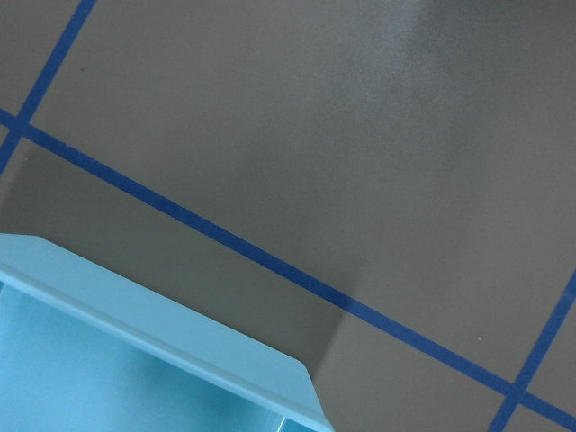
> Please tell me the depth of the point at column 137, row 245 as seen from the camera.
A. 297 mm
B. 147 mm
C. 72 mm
A
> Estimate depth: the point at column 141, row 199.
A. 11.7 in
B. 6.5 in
A
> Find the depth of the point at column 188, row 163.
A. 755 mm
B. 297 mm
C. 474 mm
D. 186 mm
B
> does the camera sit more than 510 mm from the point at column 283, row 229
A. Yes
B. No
B
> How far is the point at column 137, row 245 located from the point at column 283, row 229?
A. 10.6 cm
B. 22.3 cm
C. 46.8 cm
A
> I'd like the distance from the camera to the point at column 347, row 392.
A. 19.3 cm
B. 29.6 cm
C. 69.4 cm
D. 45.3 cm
B
